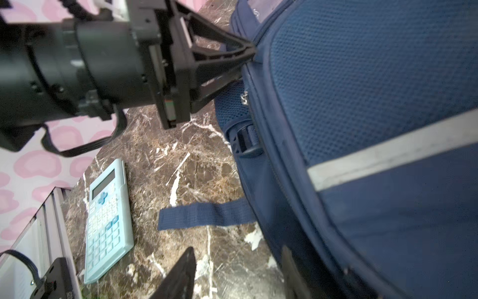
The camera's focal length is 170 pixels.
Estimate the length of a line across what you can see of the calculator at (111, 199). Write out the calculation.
True size ≈ 16.5 cm
Edge pixels: (108, 269), (113, 161)
Size in pixels = √((113 - 108)² + (269 - 161)²) = 108 px
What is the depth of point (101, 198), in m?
0.28
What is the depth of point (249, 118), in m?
0.17
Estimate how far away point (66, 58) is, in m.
0.10
